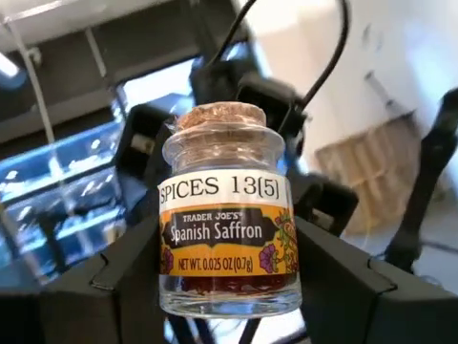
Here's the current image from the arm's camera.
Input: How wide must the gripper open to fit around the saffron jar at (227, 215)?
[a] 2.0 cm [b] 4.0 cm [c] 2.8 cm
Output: b
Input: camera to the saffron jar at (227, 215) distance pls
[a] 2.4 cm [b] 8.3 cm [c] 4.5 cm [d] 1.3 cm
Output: b
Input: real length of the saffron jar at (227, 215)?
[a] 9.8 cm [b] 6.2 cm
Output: b
